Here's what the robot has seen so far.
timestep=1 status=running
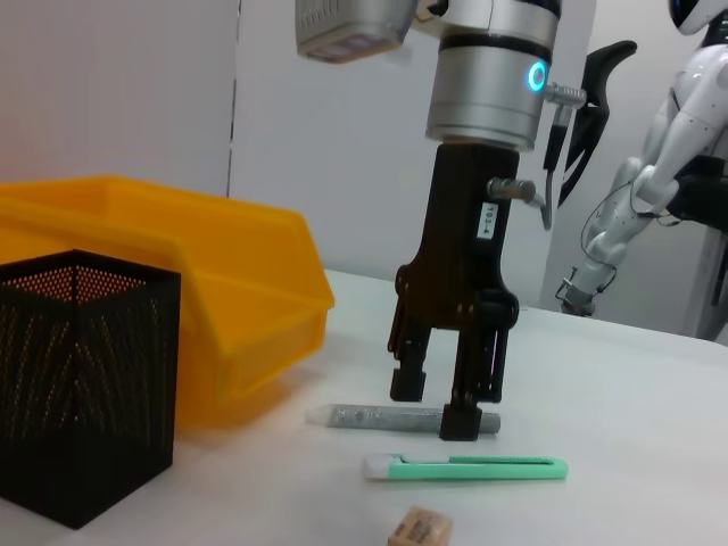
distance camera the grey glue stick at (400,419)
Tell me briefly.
Approximately 451 millimeters.

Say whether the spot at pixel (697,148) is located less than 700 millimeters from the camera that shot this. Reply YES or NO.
NO

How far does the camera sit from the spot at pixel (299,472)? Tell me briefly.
Roughly 393 millimeters from the viewpoint.

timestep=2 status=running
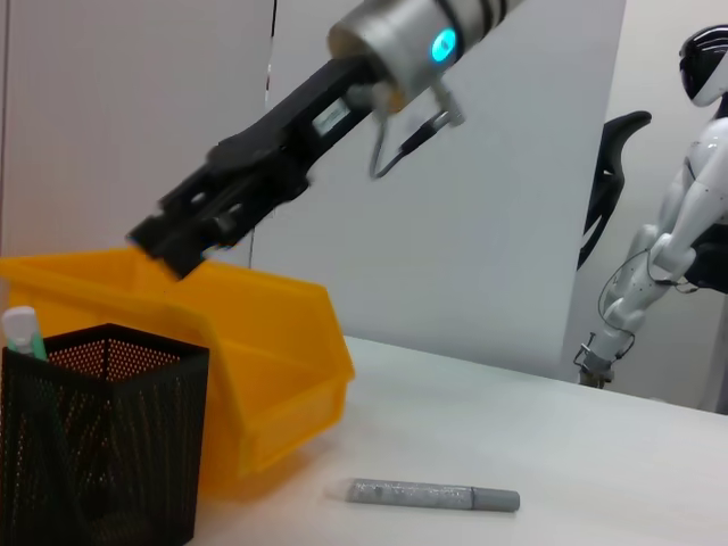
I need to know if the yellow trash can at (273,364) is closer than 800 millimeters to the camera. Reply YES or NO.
YES

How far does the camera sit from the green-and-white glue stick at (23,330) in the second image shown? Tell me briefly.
338 millimeters.

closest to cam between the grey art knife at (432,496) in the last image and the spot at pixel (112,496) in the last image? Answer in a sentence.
The spot at pixel (112,496) in the last image is closest.

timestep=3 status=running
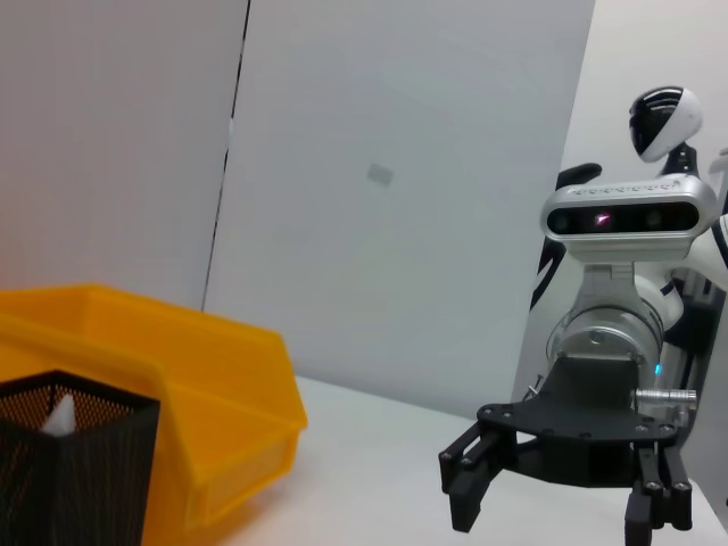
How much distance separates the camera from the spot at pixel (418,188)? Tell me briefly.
824 millimeters.

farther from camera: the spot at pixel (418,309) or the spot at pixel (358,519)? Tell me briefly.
I think the spot at pixel (418,309).

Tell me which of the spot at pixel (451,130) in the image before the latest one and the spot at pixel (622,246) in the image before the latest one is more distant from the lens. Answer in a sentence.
The spot at pixel (622,246) in the image before the latest one is the farther one.

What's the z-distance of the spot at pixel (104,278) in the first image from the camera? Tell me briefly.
It's roughly 381 millimeters from the lens.

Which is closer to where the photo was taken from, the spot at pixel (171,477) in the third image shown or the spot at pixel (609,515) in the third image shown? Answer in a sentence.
That's the spot at pixel (171,477) in the third image shown.

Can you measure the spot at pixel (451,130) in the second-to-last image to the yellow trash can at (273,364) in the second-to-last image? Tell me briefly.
Close to 405 millimeters.

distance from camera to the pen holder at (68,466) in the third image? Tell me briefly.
The depth is 309 millimeters.

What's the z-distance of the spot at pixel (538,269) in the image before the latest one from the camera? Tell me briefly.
About 809 millimeters.

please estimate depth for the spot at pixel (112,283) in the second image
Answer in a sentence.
The spot at pixel (112,283) in the second image sits about 564 millimeters away.

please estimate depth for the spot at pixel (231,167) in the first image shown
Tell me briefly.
Looks like 874 millimeters.

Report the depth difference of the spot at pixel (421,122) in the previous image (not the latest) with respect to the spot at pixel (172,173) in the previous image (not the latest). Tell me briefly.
Roughly 115 millimeters farther from the camera.

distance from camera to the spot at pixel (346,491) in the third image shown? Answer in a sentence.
The camera is 551 millimeters from the spot at pixel (346,491) in the third image shown.

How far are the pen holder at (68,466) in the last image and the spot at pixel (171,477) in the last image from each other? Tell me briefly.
I get 88 millimeters.

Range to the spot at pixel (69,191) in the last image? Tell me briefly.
607 millimeters from the camera.

